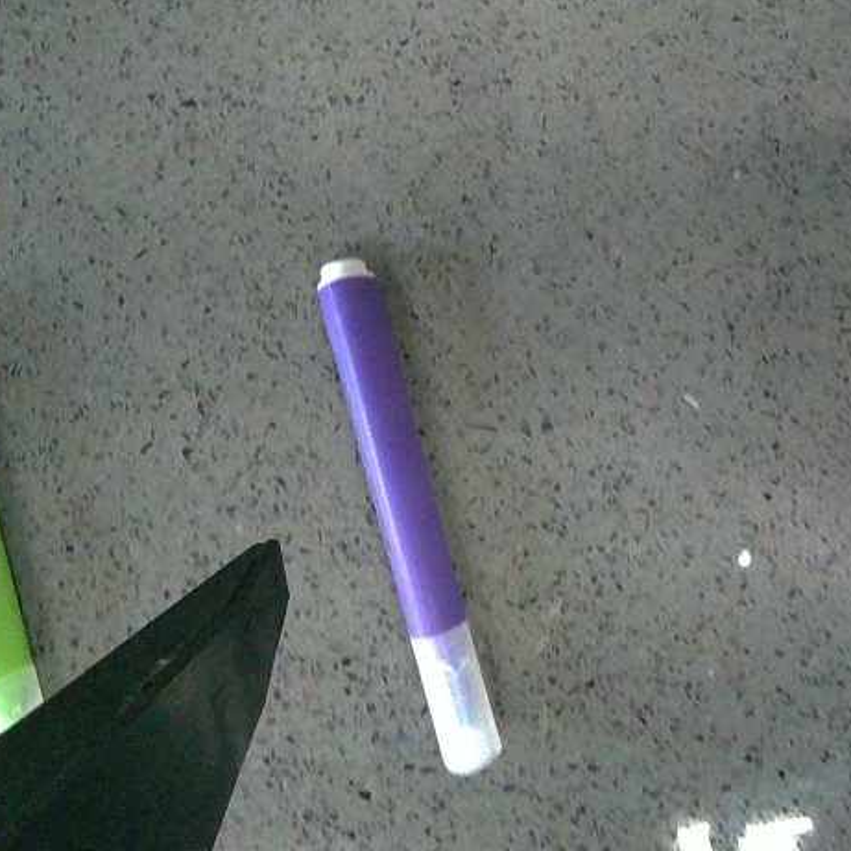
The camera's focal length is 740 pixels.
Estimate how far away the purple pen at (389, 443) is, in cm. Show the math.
Physical size ≈ 13.4 cm
Opposite edges: (341, 261), (476, 770)
Size in pixels = √((476 − 341)² + (770 − 261)²) = 527 px
Distance from the camera = focal length × physical size ÷ size in pixels = 740 × 13.4 ÷ 527 = 18.8 cm
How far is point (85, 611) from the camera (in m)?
0.191
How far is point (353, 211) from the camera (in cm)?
19.8
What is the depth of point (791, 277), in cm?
19.9
